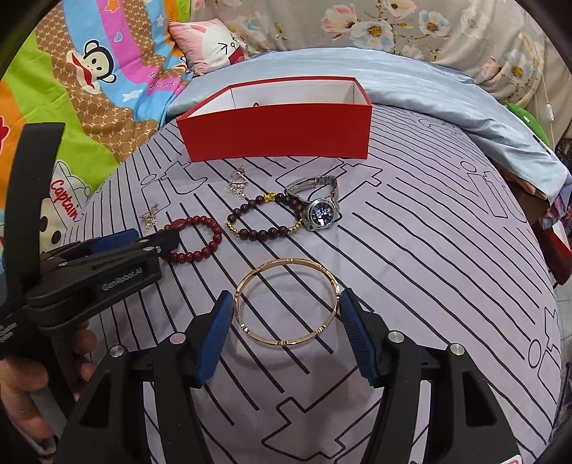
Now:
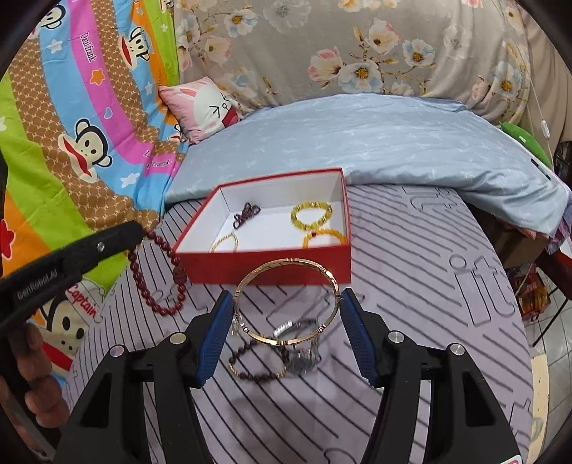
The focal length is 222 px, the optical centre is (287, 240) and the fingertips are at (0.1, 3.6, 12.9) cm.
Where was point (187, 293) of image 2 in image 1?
[184, 170]
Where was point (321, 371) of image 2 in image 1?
[341, 227]
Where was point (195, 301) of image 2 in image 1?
[193, 175]
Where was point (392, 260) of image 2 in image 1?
[405, 149]
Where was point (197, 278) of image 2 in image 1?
[197, 157]
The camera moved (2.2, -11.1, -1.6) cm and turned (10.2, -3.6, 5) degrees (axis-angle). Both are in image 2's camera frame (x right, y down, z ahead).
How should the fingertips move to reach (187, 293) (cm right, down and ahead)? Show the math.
Match in image 1: (184, 170)
Lens distortion: too large to triangulate
Depth ≈ 29.7 cm
Right of the camera ≈ -14.7 cm
Down from the camera ≈ 7.9 cm
From the fingertips = (right, down, depth) − fingertips = (-14.7, 7.9, 29.7) − (0.1, 3.6, 12.9) = (-14.8, 4.3, 16.8) cm
Would the fingertips close on that exact spot? no
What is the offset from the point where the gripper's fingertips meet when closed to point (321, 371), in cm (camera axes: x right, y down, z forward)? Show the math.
Match in image 1: (341, 227)
Lens distortion: too large to triangulate
Depth ≈ 18.6 cm
Right of the camera ≈ 3.3 cm
Down from the camera ≈ 12.7 cm
From the fingertips = (right, down, depth) − fingertips = (3.3, 12.7, 18.6) − (0.1, 3.6, 12.9) = (3.2, 9.1, 5.7) cm
Would the fingertips close on that exact spot? no
